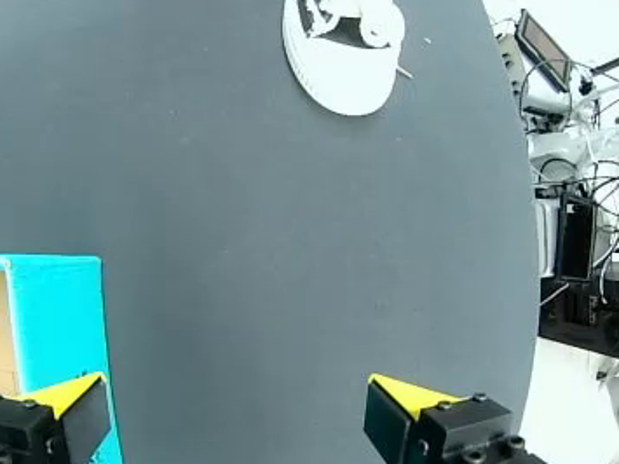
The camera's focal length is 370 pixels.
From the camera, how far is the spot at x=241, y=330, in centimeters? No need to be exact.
31 centimeters.

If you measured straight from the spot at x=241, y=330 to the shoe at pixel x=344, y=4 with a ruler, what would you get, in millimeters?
290 millimeters.

